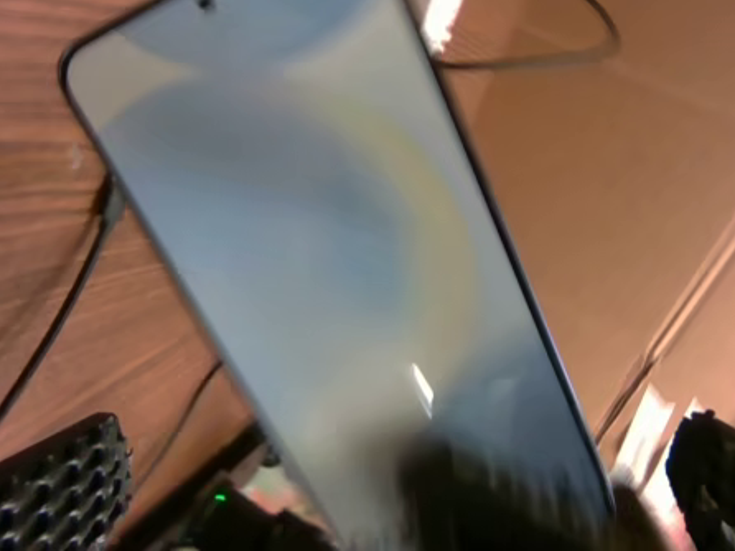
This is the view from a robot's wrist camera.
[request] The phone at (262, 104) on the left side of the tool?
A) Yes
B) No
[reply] A)
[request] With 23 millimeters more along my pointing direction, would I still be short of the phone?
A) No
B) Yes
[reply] B)
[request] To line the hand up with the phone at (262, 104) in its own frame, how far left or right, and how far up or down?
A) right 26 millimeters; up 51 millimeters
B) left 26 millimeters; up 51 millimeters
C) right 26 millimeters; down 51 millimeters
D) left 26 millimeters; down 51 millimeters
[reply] B)
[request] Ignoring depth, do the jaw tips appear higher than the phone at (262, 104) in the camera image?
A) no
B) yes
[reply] A)
